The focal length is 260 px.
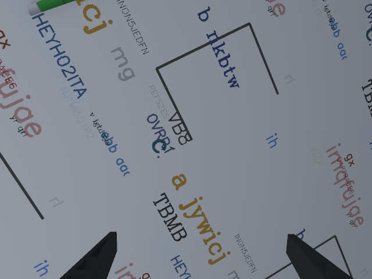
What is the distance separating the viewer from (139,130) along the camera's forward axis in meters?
0.33

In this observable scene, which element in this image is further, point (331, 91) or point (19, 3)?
point (331, 91)

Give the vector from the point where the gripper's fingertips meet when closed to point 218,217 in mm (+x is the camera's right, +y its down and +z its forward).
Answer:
(37, 54, 226)

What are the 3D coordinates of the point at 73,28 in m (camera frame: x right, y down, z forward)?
(-0.127, -0.124, 0.297)

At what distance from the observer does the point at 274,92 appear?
0.35 meters

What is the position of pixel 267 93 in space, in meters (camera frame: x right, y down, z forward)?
(0.108, -0.061, 0.352)

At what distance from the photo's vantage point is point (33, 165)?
1.005ft

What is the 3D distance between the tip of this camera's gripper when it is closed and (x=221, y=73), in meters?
0.25

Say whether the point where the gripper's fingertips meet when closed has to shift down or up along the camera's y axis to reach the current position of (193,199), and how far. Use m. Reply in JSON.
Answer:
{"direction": "down", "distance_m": 0.027}

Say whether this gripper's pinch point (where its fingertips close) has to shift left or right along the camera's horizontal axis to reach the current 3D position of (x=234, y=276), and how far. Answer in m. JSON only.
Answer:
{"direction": "right", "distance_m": 0.061}

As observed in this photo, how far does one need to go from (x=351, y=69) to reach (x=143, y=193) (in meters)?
0.33

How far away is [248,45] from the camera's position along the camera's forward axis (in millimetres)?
339

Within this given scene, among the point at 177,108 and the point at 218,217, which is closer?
the point at 177,108

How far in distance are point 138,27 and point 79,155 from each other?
16.5cm

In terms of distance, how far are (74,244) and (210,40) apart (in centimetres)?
30.5

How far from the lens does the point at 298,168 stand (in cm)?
37.6

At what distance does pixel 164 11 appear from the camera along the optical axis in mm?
313

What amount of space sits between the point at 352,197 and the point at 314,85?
182mm

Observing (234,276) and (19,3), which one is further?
(234,276)

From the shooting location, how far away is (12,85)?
0.957 feet

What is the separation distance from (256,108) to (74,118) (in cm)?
22.8

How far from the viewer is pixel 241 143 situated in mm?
354

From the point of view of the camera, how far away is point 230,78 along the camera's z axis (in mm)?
340

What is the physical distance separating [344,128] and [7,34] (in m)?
0.44

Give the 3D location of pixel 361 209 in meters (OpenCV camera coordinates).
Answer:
(0.270, 0.108, 0.407)
